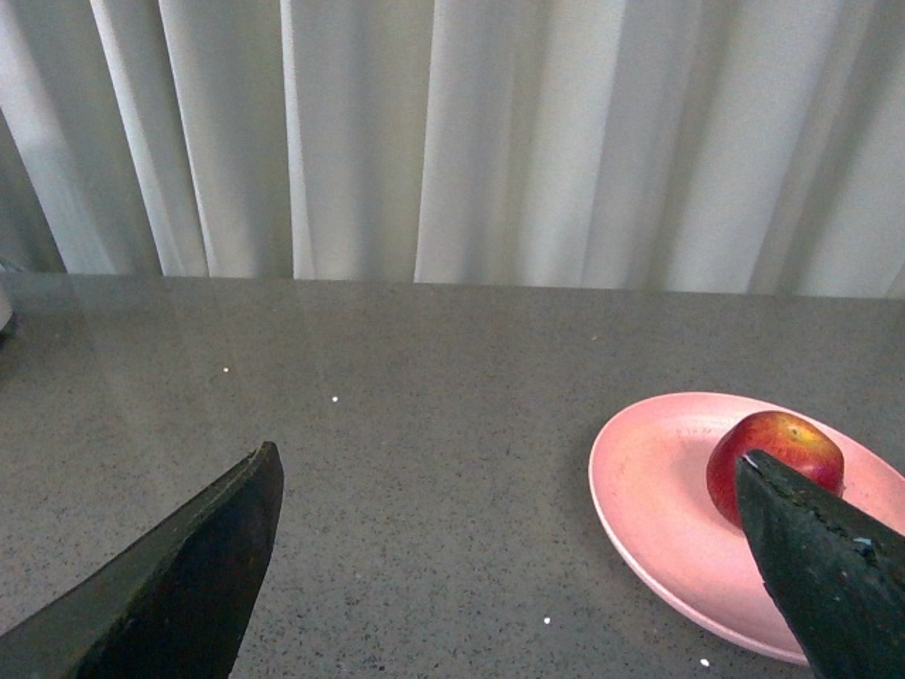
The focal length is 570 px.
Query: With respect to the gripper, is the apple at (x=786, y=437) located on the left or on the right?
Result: The answer is right.
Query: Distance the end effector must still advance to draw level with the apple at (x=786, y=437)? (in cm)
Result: Looks like 20.2 centimetres.
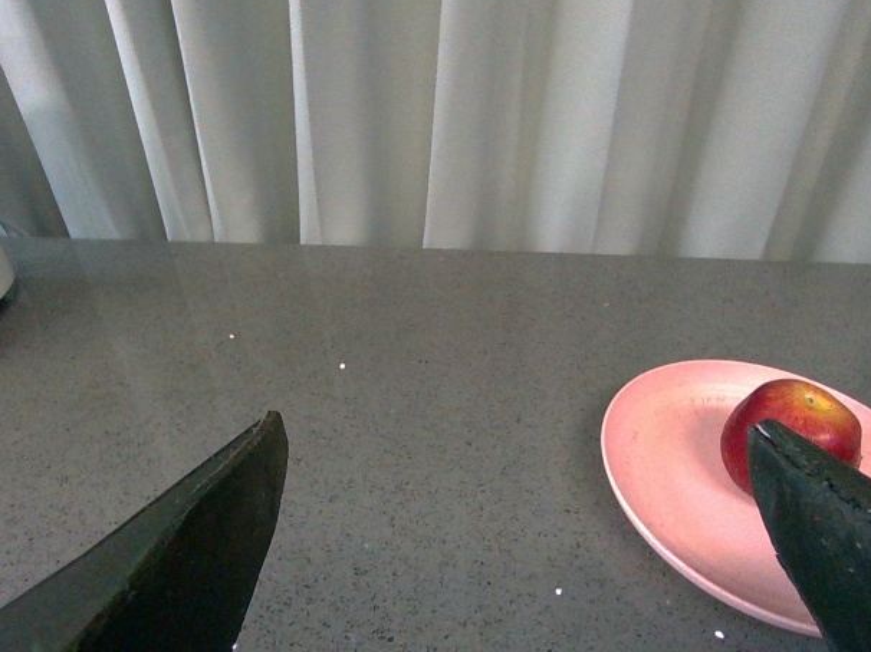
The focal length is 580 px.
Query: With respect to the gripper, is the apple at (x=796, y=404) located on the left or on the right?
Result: The answer is right.
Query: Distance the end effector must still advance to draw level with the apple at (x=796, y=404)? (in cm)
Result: Looks like 20.3 centimetres.
